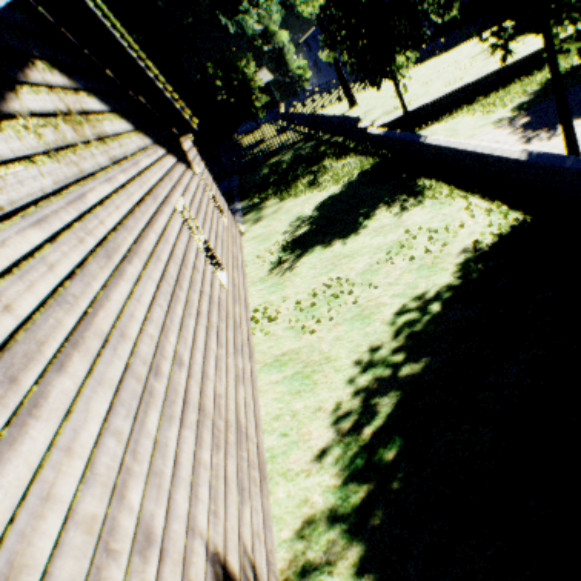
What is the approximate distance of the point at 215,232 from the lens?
36.2ft

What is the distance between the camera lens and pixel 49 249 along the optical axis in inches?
140

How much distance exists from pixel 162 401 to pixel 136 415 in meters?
0.50

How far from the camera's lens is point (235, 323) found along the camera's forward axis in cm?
817

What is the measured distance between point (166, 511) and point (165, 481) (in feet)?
0.70

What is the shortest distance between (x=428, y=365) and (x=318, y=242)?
6.62 meters

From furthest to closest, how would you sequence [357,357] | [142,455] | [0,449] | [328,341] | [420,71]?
[420,71] → [328,341] → [357,357] → [142,455] → [0,449]

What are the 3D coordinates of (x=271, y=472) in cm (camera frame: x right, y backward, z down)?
(-18, -564, 204)

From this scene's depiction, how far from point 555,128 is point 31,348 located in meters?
12.4

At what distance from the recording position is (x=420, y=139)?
1322 cm

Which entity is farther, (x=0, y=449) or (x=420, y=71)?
(x=420, y=71)

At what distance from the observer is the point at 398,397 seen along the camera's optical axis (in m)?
5.64

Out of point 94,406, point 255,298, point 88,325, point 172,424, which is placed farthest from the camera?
point 255,298

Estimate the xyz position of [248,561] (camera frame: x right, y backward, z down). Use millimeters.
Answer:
(-300, -3965, 2115)

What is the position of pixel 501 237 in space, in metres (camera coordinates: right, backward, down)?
(3.53, -7.72, -0.89)

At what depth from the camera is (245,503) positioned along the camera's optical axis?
14.9 feet

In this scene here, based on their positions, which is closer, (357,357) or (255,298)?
(357,357)

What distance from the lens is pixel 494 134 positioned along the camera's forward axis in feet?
43.7

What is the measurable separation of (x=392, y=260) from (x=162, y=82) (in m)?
5.51

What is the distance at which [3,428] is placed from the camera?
2.35 meters

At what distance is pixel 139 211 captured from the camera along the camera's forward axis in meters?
6.11

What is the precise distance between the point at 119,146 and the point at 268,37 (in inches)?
2872

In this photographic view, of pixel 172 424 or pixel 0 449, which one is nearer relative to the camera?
pixel 0 449
